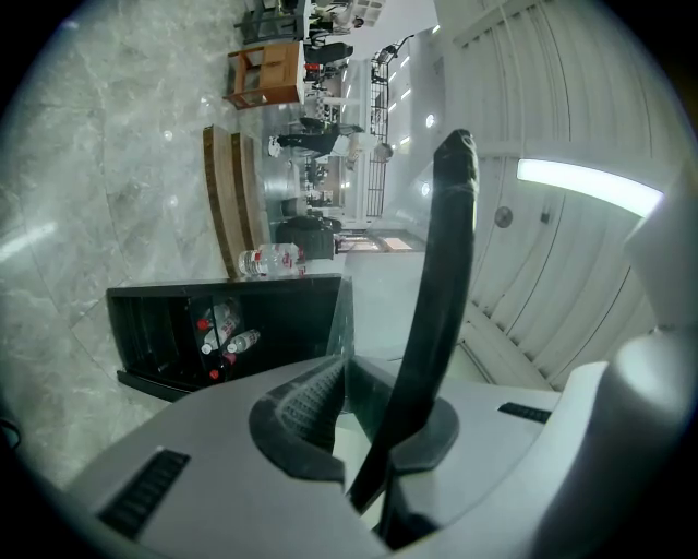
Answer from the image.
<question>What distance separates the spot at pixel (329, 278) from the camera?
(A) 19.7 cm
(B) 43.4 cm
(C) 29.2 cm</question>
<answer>(B) 43.4 cm</answer>
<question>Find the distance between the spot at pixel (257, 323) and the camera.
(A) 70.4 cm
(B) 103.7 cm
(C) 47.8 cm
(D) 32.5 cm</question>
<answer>(A) 70.4 cm</answer>
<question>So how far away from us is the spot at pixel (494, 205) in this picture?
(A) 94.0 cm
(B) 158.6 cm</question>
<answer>(B) 158.6 cm</answer>
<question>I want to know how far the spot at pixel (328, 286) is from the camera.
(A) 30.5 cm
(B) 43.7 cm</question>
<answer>(B) 43.7 cm</answer>
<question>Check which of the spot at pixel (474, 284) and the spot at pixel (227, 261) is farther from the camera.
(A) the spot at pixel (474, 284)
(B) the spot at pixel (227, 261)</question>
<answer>(A) the spot at pixel (474, 284)</answer>
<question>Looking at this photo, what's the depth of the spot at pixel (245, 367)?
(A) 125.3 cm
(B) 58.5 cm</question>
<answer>(B) 58.5 cm</answer>
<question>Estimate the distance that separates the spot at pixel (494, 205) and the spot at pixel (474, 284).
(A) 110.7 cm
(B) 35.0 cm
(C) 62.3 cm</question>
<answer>(A) 110.7 cm</answer>
